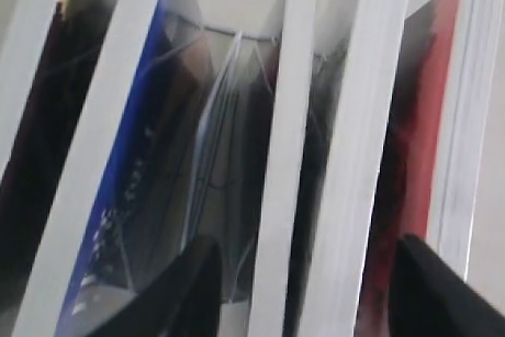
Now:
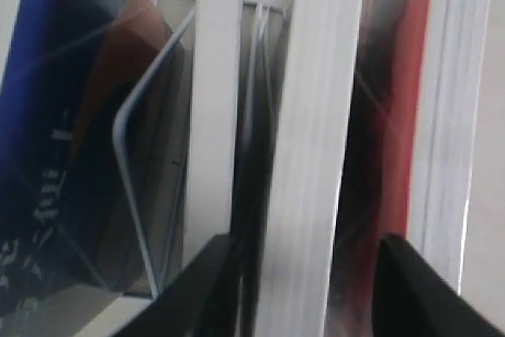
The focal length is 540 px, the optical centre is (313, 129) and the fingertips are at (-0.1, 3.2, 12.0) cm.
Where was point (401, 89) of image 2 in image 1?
[424, 115]
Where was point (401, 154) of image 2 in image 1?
[422, 172]
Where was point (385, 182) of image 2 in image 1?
[408, 197]
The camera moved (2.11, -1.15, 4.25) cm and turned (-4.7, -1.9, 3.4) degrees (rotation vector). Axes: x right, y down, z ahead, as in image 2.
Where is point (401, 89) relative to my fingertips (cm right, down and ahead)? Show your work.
In image 1: (424, 115)
Lens distortion: small
Corrected for the turn = (424, 115) rotated by (4.7, 1.9, -3.4) degrees = (441, 63)
Disparity in x = 441 - 401 = 40 px
Pixels from centre = 441 - 313 = 128 px
Depth = (focal length * move right - pixels from centre * move ahead) / disparity = (540 * 2.11 - 128 * 4.25) / 40 = (1139.4 - 544) / 40 = 595.4 / 40 = 14.9 cm
Right of the camera = (x - centre x) * depth / focal length = (401 - 313) * 14.9 / 540 = 2.4 cm
Down from the camera = (y - centre y) * depth / focal length = (89 - 129) * 14.9 / 540 = -1.1 cm
Offset = (right, down, depth) - fingertips = (2.4, -1.1, 14.9) - (-0.1, 3.2, 12.0) = (2.5, -4.3, 2.9) cm
Would closing now pinch that exact spot? no
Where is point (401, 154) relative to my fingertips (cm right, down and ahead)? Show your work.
In image 1: (422, 172)
Lens distortion: small
Corrected for the turn = (422, 172) rotated by (4.7, 1.9, -3.4) degrees = (442, 121)
Disparity in x = 442 - 401 = 41 px
Pixels from centre = 442 - 313 = 129 px
Depth = (focal length * move right - pixels from centre * move ahead) / disparity = (540 * 2.11 - 129 * 4.25) / 41 = (1139.4 - 548.25) / 41 = 591.15 / 41 = 14.4 cm
Right of the camera = (x - centre x) * depth / focal length = (401 - 313) * 14.4 / 540 = 2.3 cm
Down from the camera = (y - centre y) * depth / focal length = (154 - 129) * 14.4 / 540 = 0.7 cm
Offset = (right, down, depth) - fingertips = (2.3, 0.7, 14.4) - (-0.1, 3.2, 12.0) = (2.4, -2.5, 2.4) cm
Would closing now pinch that exact spot? no
